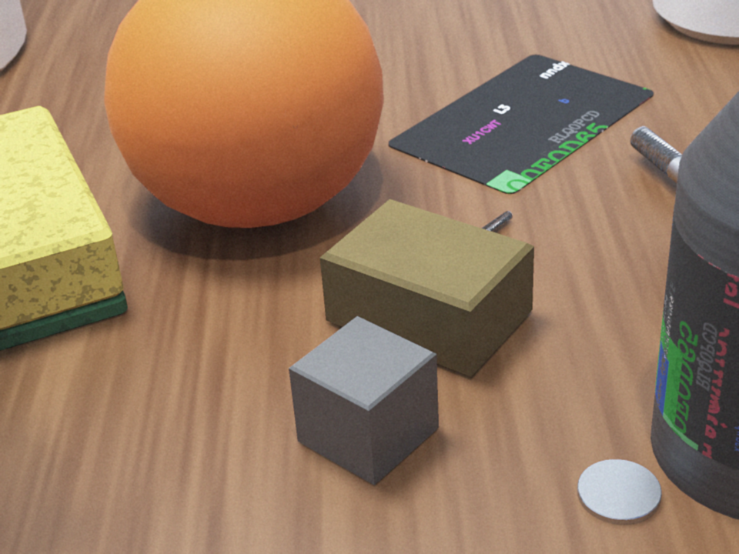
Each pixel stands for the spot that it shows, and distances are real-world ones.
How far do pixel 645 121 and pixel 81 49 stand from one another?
0.743ft

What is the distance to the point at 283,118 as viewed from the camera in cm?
33.7

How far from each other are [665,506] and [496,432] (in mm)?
45

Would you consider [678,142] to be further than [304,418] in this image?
Yes

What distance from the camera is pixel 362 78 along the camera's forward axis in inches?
13.87

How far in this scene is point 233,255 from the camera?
372 mm

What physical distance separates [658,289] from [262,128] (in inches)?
4.70

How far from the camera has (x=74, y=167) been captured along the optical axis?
36.5cm

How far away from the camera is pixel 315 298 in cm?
35.2

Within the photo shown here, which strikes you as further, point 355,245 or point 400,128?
point 400,128

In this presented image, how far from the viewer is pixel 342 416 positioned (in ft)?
0.933

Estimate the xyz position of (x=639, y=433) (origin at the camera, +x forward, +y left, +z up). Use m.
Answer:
(0.300, -0.066, -0.038)

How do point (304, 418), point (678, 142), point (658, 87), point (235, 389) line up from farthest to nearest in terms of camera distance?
point (658, 87), point (678, 142), point (235, 389), point (304, 418)

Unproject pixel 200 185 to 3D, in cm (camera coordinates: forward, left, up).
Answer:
(34.7, 4.8, 2.6)

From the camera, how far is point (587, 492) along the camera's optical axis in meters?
0.282

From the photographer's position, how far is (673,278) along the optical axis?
10.34 inches
